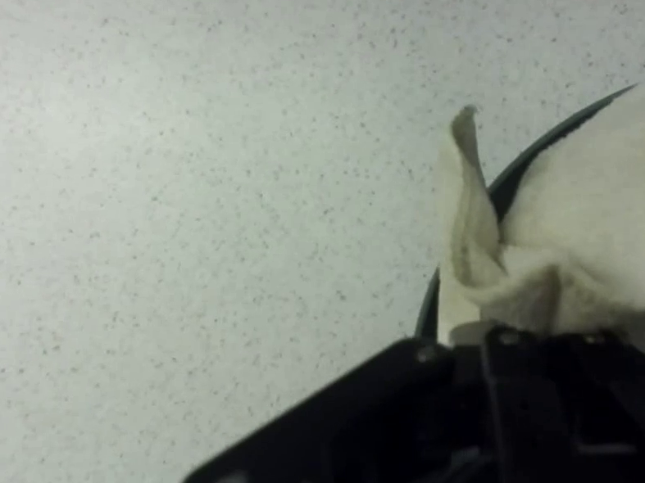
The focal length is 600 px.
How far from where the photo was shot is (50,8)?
0.32 m

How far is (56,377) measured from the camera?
1.000ft

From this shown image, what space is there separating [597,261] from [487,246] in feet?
0.09

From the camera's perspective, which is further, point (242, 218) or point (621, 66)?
point (242, 218)

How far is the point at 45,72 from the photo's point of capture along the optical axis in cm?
31.7

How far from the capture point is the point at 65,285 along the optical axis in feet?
1.01

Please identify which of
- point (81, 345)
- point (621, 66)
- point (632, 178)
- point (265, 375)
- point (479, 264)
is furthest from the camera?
point (81, 345)

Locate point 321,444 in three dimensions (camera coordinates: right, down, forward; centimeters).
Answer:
(0.0, 3.2, 9.6)

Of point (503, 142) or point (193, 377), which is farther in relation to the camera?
point (193, 377)

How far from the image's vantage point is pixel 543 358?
0.393ft

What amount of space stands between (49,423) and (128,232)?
0.321 ft

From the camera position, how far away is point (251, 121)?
0.28 metres

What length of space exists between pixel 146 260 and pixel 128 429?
0.257 feet

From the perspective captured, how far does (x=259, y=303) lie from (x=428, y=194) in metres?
0.09

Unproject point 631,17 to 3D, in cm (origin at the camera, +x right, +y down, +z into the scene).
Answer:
(13.1, -9.6, 24.1)

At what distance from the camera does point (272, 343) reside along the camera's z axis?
0.28 meters

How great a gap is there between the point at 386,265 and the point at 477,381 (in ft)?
0.48

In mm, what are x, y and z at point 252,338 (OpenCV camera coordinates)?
(-31, 44, 279)

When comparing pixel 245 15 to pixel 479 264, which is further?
pixel 245 15

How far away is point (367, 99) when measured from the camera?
27.0cm

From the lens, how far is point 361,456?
0.10 metres

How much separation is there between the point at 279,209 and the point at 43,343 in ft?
0.43

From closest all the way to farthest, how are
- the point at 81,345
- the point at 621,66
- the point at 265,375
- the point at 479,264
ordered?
1. the point at 479,264
2. the point at 621,66
3. the point at 265,375
4. the point at 81,345
